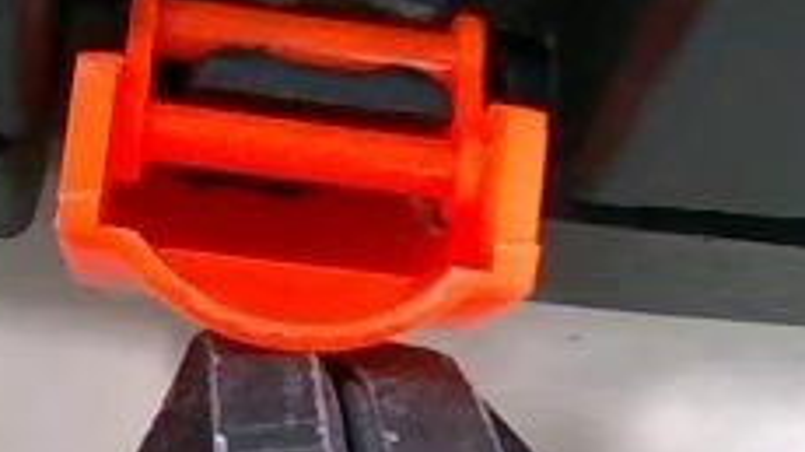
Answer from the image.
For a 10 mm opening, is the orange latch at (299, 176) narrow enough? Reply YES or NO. NO
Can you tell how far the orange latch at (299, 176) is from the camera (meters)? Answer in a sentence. Looking through the camera, the orange latch at (299, 176) is about 0.079 m away.
